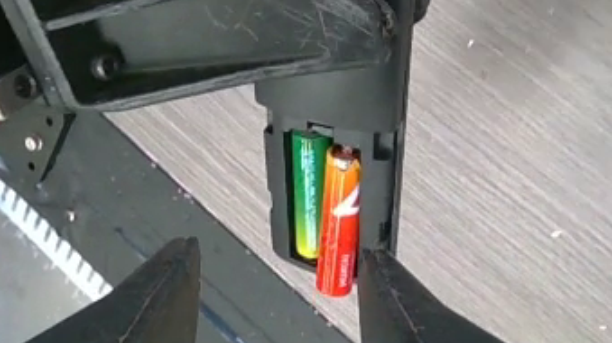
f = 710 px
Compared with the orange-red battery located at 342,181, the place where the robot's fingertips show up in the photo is lower.
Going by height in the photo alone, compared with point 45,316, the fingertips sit higher.
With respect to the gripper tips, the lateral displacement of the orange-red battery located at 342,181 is 1.6 cm to the right.
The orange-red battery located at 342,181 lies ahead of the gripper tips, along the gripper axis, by 3.0 cm.
